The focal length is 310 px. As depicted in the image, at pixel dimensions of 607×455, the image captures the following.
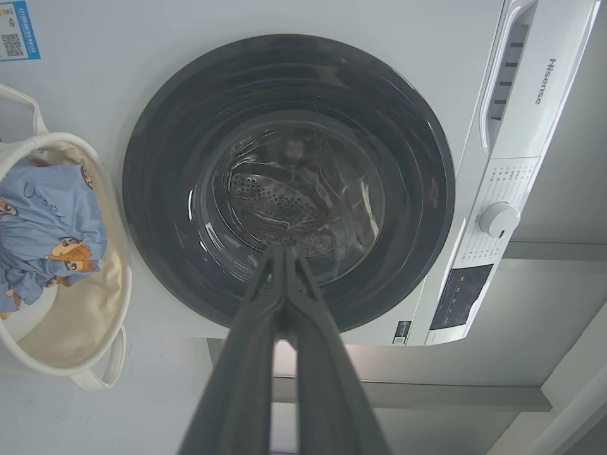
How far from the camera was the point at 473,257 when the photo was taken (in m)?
0.551

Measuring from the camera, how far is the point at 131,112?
1.327 ft

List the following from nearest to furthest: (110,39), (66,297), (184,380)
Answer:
(110,39), (66,297), (184,380)

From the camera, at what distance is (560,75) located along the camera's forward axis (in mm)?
389

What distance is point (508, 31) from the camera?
0.361 m

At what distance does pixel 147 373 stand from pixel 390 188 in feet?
3.310

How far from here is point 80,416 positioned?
0.694 meters

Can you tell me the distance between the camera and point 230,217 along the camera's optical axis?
0.540 metres

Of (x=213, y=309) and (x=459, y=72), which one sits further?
(x=213, y=309)

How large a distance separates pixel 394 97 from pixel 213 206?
0.322 metres

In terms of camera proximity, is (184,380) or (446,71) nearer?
(446,71)

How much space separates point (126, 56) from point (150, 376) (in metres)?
1.036

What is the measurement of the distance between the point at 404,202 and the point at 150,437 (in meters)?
1.184

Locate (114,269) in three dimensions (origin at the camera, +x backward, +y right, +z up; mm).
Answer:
(-501, -315, -71)

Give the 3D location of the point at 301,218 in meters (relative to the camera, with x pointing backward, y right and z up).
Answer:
(-0.547, -0.005, 0.014)

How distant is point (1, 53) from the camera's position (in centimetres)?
36.7

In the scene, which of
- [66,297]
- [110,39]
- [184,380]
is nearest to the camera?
[110,39]

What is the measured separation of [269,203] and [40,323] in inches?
15.30

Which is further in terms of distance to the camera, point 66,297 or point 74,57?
point 66,297

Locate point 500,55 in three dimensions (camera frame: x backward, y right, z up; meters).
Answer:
(-0.369, 0.235, 0.206)

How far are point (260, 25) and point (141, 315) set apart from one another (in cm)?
56.3

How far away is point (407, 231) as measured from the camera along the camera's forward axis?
1.580 feet

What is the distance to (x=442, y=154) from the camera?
404 mm
